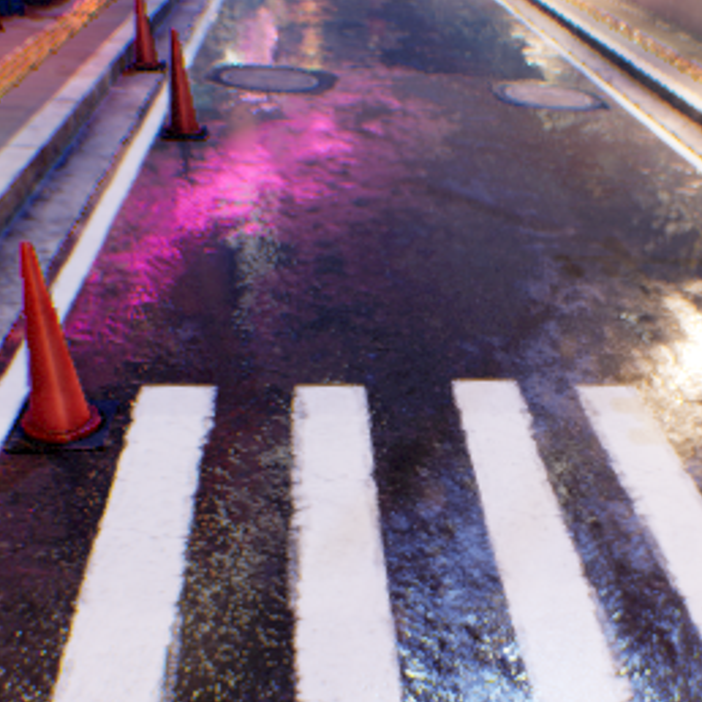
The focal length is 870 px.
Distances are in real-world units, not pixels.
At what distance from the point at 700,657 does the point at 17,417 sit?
3117 mm

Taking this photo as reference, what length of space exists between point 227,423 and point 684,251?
3925 millimetres

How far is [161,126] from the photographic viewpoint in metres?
8.61

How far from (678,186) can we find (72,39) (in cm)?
683

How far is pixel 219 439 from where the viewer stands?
13.3ft

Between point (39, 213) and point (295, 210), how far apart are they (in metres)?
1.70

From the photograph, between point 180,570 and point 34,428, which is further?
point 34,428

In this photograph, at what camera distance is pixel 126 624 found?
120 inches

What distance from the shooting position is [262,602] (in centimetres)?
312

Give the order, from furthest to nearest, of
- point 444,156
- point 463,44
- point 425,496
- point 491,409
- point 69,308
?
point 463,44, point 444,156, point 69,308, point 491,409, point 425,496

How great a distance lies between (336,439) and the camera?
4062mm

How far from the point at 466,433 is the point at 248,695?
1.77m

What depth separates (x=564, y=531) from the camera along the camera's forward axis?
3454mm

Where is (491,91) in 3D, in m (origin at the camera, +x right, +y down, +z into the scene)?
(1.77, -3.08, 10.84)

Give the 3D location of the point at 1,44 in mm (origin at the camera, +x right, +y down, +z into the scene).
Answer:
(-3456, -3051, 10189)

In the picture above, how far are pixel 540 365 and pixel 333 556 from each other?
1.92 metres

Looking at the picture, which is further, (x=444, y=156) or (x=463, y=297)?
(x=444, y=156)

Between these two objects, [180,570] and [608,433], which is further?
[608,433]

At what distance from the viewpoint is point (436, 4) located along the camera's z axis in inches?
674

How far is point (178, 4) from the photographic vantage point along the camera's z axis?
14.6 meters

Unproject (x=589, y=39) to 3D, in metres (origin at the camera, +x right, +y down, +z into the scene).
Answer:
(3.79, -4.79, 13.85)

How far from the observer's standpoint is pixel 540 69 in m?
12.3

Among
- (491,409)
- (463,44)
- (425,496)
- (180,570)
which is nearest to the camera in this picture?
(180,570)
